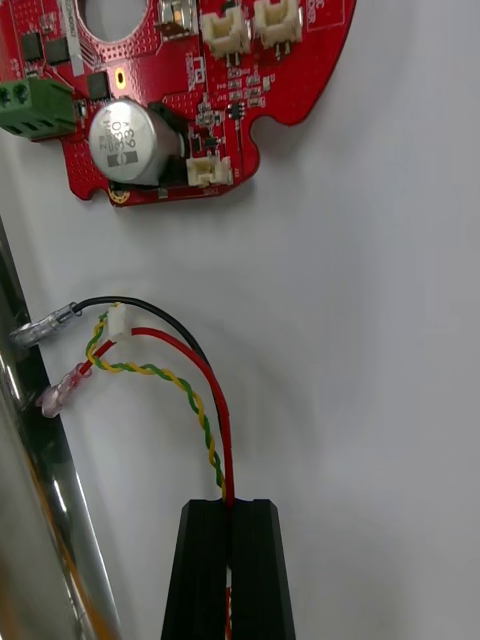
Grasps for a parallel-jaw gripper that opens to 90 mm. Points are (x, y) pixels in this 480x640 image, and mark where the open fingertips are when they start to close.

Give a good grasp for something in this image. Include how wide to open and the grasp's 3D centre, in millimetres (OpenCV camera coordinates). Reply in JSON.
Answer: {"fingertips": [[98, 191], [239, 94]], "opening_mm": 41, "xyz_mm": [-16, -39, 89]}

